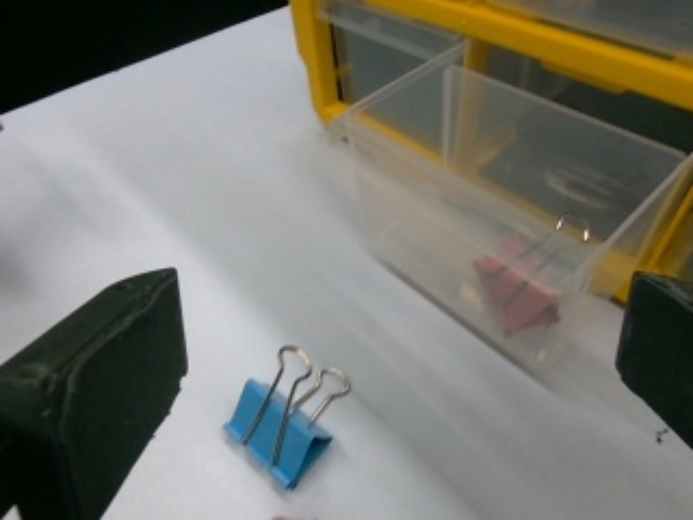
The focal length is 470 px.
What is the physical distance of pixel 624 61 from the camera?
0.18m

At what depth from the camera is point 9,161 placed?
38.6 cm

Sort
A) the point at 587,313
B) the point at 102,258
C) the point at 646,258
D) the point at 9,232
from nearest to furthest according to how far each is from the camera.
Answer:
the point at 646,258
the point at 587,313
the point at 102,258
the point at 9,232

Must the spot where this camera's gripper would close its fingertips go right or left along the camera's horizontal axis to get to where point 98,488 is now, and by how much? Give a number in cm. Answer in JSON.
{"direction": "left", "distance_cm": 4.6}

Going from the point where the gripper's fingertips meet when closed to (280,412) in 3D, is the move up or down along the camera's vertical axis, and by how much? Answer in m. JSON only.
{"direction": "down", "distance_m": 0.057}

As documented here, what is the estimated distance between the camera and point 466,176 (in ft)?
0.85

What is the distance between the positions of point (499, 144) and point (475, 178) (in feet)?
0.10

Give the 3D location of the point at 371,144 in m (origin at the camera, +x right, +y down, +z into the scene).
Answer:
(0.010, -0.046, 0.185)

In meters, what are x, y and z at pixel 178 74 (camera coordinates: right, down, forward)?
(-0.165, -0.183, 0.469)

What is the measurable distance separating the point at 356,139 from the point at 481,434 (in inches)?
5.42

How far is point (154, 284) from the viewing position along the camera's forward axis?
0.267 ft

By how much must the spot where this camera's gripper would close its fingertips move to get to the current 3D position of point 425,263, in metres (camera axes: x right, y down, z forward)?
(0.024, -0.005, 0.105)

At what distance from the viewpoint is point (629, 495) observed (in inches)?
7.18

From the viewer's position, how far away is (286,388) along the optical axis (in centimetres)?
22.8

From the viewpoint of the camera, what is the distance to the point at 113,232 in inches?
12.49

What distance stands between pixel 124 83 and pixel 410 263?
384 millimetres

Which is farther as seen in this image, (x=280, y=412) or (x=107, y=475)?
(x=280, y=412)

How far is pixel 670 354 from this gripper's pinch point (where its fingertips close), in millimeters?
56

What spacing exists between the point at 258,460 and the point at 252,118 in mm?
290

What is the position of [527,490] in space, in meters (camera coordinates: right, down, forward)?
(0.073, 0.093, 0.187)

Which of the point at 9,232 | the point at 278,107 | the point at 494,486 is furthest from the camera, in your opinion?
the point at 278,107

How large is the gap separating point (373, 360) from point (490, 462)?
2.76 inches

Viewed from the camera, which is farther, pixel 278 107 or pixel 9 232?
pixel 278 107

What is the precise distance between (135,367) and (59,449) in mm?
17

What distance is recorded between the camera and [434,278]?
8.64 inches

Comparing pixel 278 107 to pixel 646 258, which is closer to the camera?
pixel 646 258

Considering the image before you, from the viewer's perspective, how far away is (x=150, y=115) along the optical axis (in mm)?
418
